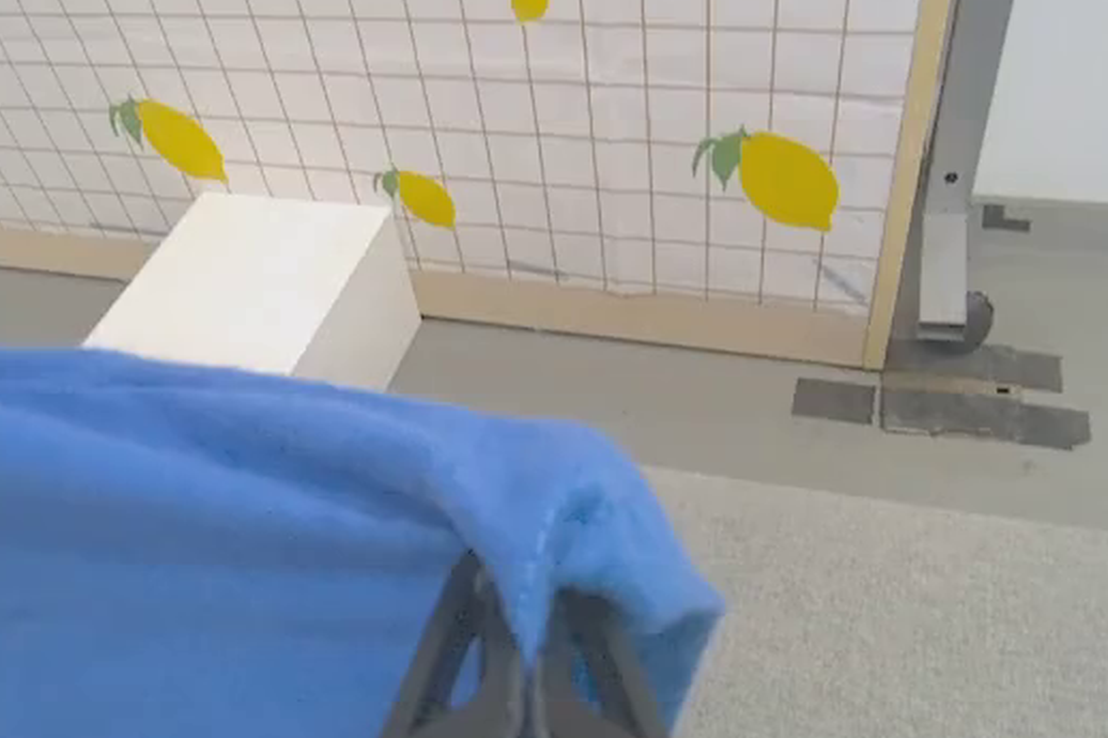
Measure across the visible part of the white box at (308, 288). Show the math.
True span ≈ 27.4 cm
Opposite edges: (143, 264), (416, 304)
Apparent span = sqrt((416 - 143)^2 + (304 - 264)^2) = 276 px
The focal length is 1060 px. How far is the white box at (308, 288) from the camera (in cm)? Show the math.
Distance from the camera = focal length * true span / apparent span = 1060 * 27.4 / 276 = 105.2 cm
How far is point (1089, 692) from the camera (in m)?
0.393
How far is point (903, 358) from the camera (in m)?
0.994
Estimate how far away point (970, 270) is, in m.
1.051
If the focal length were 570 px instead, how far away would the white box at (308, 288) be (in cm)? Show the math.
Distance from the camera = focal length * true span / apparent span = 570 * 27.4 / 276 = 56.6 cm
